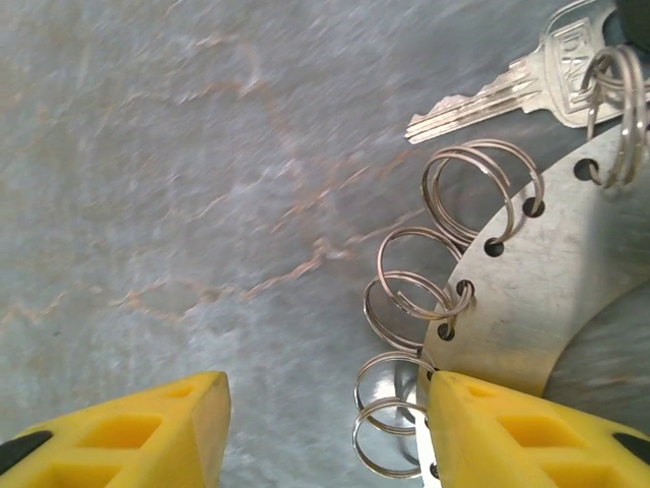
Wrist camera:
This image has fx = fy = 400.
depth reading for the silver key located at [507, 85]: 88 millimeters
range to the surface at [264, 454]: 138 millimeters
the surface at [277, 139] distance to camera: 133 millimeters
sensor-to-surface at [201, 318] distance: 160 millimeters
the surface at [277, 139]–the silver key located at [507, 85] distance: 73 millimeters
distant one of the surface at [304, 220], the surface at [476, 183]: The surface at [304, 220]
